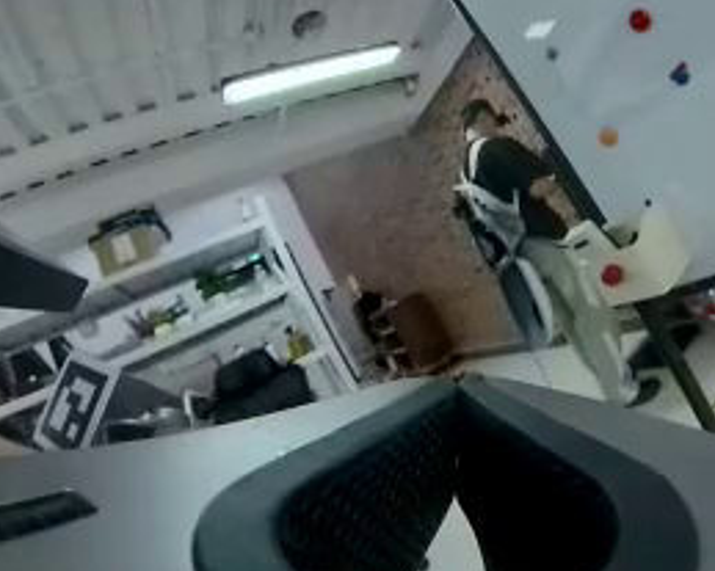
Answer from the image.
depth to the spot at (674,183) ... 47 centimeters
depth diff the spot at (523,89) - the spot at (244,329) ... -207 centimeters
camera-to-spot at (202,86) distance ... 260 centimeters
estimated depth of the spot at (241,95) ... 219 centimeters
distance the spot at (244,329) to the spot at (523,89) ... 237 centimeters
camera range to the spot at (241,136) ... 308 centimeters
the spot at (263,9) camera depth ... 212 centimeters
